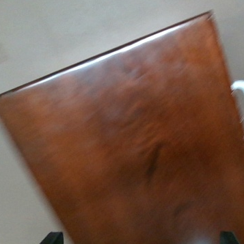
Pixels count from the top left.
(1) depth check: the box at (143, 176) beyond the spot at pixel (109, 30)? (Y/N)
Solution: N.
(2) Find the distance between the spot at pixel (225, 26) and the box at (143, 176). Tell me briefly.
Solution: Looks like 32.1 centimeters.
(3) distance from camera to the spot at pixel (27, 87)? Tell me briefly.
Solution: Depth: 29.9 centimeters.
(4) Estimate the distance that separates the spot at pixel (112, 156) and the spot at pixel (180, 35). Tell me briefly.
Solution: 15.2 centimeters or so.
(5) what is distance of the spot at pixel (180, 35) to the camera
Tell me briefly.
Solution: Approximately 27.4 centimeters.
